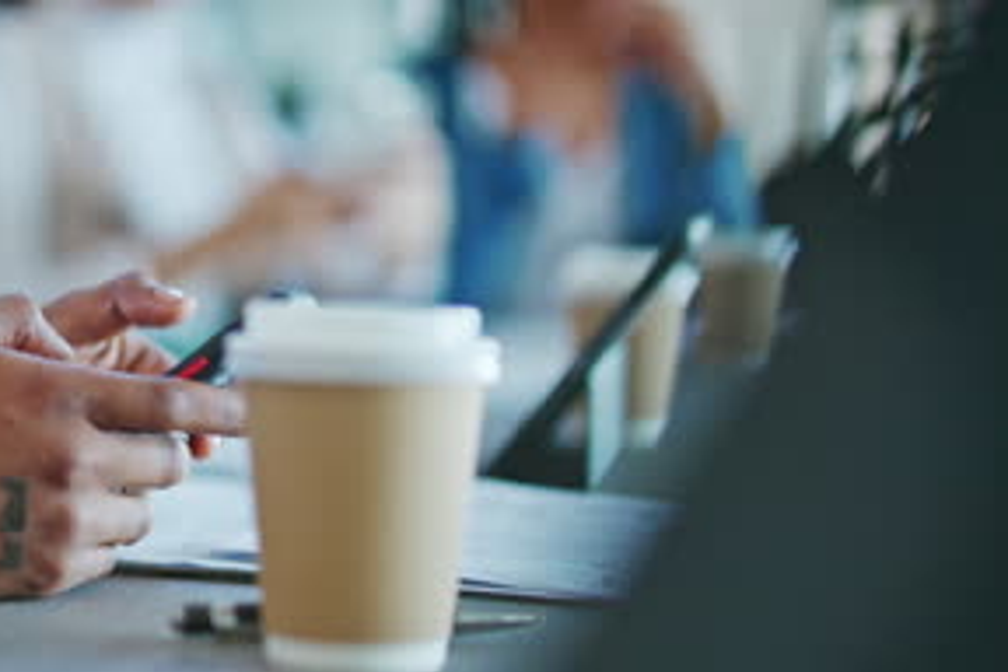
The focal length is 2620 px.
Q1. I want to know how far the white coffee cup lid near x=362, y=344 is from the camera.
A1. It's 0.845 m away.

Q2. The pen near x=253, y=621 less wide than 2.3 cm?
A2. Yes.

